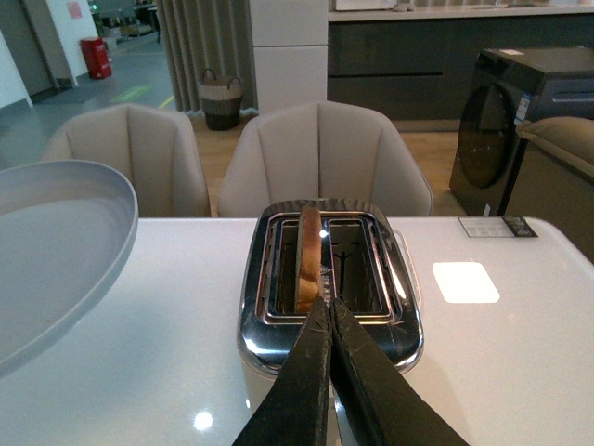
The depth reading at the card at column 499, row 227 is 29.2 in.
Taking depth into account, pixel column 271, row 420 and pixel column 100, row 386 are 19.7 in apart.
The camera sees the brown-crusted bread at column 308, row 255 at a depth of 12.6 in.
